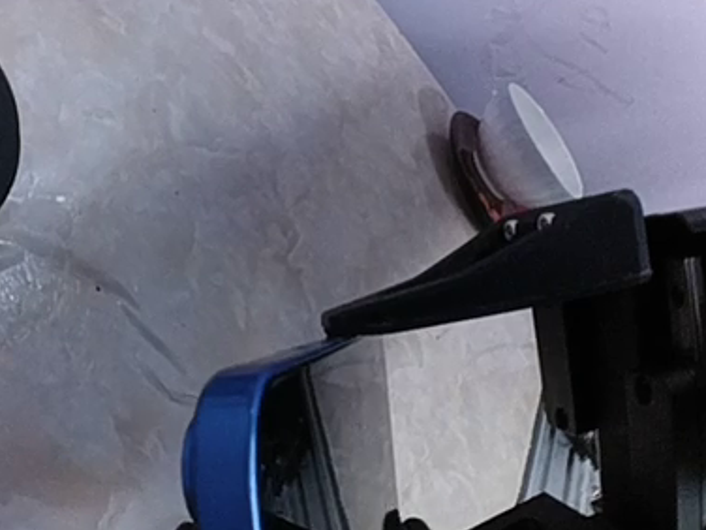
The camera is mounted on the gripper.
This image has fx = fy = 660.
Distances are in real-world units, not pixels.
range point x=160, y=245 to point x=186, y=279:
18 millimetres
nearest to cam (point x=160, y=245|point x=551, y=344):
point x=551, y=344
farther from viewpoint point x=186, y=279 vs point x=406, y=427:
point x=406, y=427
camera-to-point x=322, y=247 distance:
355 millimetres
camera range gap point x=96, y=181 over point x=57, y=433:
59 millimetres
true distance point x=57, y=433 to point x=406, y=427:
192 millimetres
